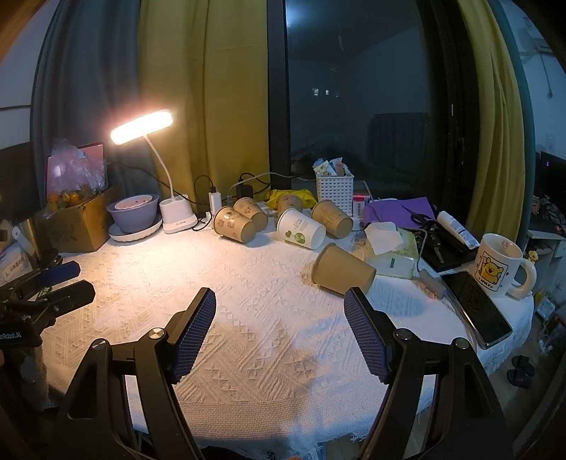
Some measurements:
How far away does the plate at (x=115, y=232) sit from the point where this was shot? Report lengths in mm. Digits only.
495
Would you mind estimating how wide the plain brown paper cup at (x=336, y=270) is? Report lengths in mm. Digits only.
59
Which lies at the greater depth: the plain brown paper cup at (x=336, y=270) or the desk lamp?
desk lamp
